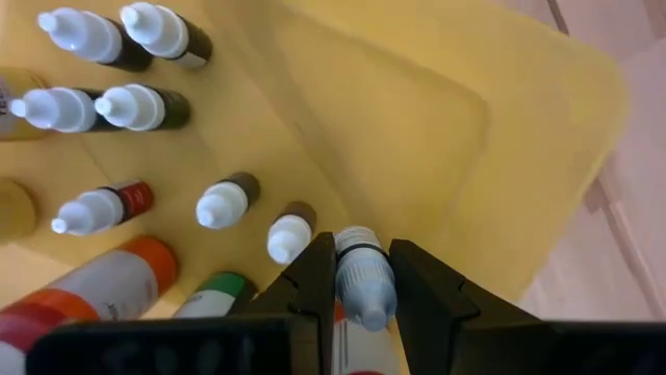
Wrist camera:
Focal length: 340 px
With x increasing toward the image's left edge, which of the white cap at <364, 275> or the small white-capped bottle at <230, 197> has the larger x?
the small white-capped bottle
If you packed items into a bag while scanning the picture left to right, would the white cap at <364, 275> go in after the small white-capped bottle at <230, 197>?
yes
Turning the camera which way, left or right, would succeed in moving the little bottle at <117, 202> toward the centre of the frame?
left
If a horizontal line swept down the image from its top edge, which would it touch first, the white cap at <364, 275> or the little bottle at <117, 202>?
the little bottle
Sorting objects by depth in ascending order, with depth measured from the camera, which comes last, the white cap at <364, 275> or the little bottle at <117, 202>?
the little bottle
